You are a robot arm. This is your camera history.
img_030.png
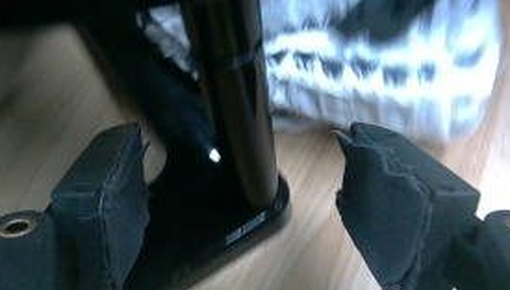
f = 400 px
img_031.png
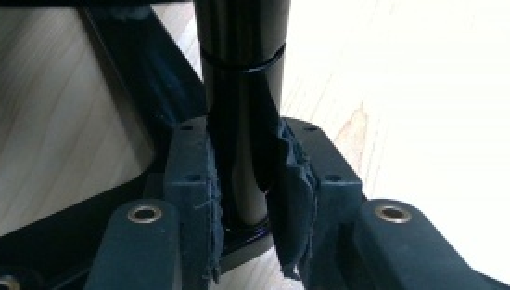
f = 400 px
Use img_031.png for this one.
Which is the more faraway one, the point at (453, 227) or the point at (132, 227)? The point at (453, 227).
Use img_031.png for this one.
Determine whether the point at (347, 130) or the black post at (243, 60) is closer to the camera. The black post at (243, 60).
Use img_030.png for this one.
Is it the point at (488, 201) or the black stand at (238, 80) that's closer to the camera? The black stand at (238, 80).
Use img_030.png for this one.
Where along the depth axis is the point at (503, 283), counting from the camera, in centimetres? Roughly 6.4 cm.
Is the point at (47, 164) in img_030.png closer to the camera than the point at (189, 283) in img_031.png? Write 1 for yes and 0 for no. 0
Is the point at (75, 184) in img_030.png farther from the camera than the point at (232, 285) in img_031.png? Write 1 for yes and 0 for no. 0
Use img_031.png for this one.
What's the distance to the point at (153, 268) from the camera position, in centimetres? Roughly 5.9 cm.
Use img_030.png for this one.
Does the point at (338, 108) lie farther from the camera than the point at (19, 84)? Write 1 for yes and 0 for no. 0
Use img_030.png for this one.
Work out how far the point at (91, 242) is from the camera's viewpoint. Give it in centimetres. Roughly 6.7 cm.
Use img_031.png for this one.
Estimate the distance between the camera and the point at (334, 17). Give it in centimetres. Roughly 20.2 cm.
